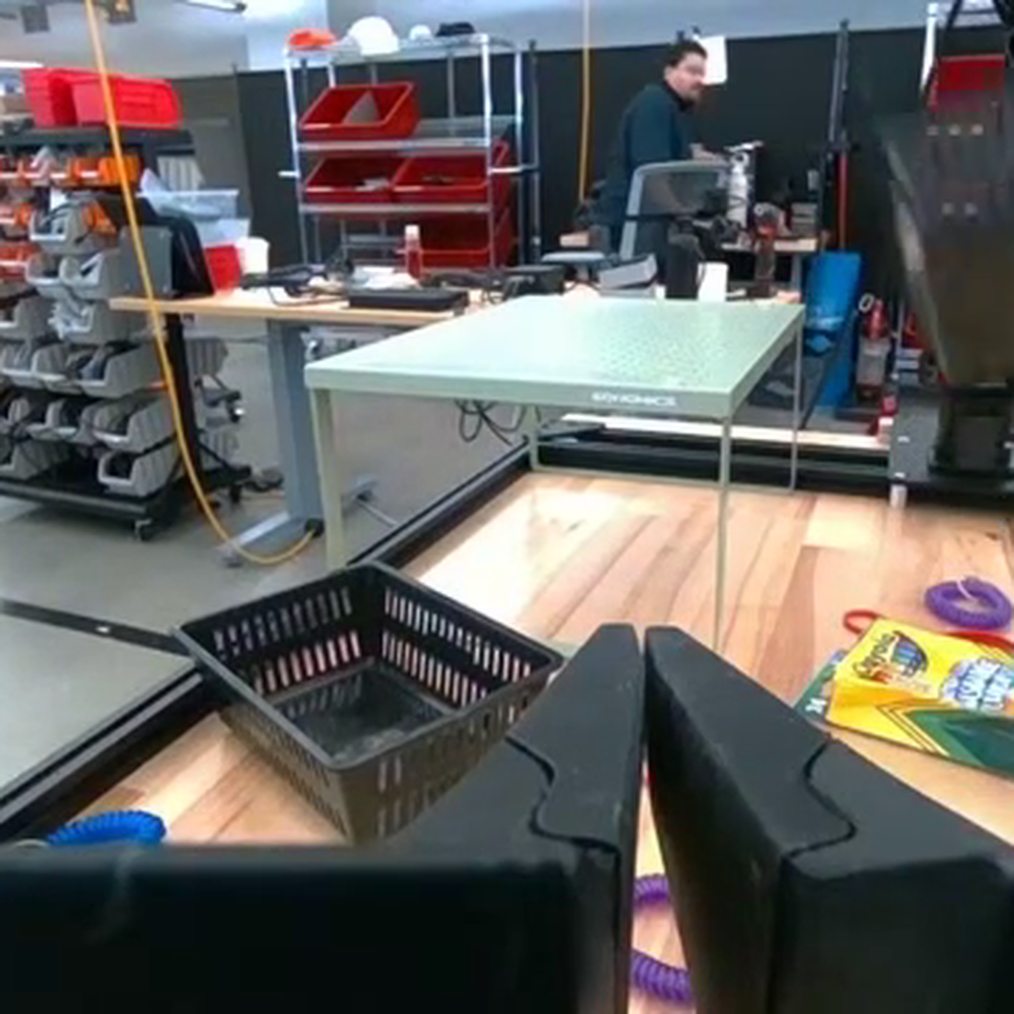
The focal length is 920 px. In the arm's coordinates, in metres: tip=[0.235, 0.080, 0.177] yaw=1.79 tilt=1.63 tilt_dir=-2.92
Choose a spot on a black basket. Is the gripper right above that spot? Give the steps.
Black basket: at (376, 677)
Where the gripper would land: below the picture
Error right in the picture ~ -0.116 m
Error up in the picture ~ 0.336 m
Picture right, in the arm's axes = (cos(yaw), sin(yaw)) = (cos(1.79), sin(1.79)) = (-0.217, 0.976)
Picture up, in the arm's axes = (-sin(yaw), cos(yaw)) = (-0.976, -0.217)
Move = error right * picture right + error up * picture up = -0.116 * (-0.217, 0.976) + 0.336 * (-0.976, -0.217) = (-0.303, -0.186) m
New position = tip + move = (0.235, 0.080) + (-0.303, -0.186) = (-0.068, -0.106) m
Length of the move = sqrt((-0.303)**2 + (-0.186)**2) = 0.356 m
Lined up (within 0.02 m)? 0.356 >= 0.02, so no
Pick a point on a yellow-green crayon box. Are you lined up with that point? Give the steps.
Yellow-green crayon box: at (959, 699)
Where the gripper would land: below the picture
Error right in the picture ~ 0.160 m
Error up in the picture ~ 0.266 m
Picture right, in the arm's axes = (cos(yaw), sin(yaw)) = (cos(1.79), sin(1.79)) = (-0.217, 0.976)
Picture up, in the arm's axes = (-sin(yaw), cos(yaw)) = (-0.976, -0.217)
Move = error right * picture right + error up * picture up = 0.160 * (-0.217, 0.976) + 0.266 * (-0.976, -0.217) = (-0.294, 0.098) m
New position = tip + move = (0.235, 0.080) + (-0.294, 0.098) = (-0.059, 0.178) m
Length of the move = sqrt((-0.294)**2 + 0.098**2) = 0.310 m
Lined up (within 0.02 m)? 0.310 >= 0.02, so no
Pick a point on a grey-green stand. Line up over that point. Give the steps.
Grey-green stand: at (671, 378)
Where the gripper would land: below the picture
Error right in the picture ~ 0.041 m
Error up in the picture ~ 0.346 m
Picture right, in the arm's axes = (cos(yaw), sin(yaw)) = (cos(1.79), sin(1.79)) = (-0.217, 0.976)
Picture up, in the arm's axes = (-sin(yaw), cos(yaw)) = (-0.976, -0.217)
Move = error right * picture right + error up * picture up = 0.041 * (-0.217, 0.976) + 0.346 * (-0.976, -0.217) = (-0.347, -0.035) m
New position = tip + move = (0.235, 0.080) + (-0.347, -0.035) = (-0.112, 0.045) m
Length of the move = sqrt((-0.347)**2 + (-0.035)**2) = 0.349 m
Lined up to begin with (within 0.02 m)? 0.349 >= 0.02, so no
